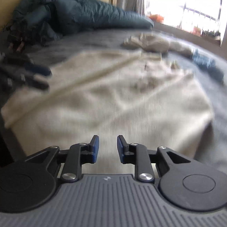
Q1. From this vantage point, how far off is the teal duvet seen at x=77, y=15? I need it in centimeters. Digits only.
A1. 71.1

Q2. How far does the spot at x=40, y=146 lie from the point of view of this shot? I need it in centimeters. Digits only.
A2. 17.8

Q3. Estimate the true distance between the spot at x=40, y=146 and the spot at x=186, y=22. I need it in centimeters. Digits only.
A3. 300.9

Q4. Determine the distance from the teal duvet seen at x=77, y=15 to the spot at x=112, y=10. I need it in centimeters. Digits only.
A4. 39.7

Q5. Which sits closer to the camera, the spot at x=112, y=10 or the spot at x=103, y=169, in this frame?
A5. spot at x=103, y=169

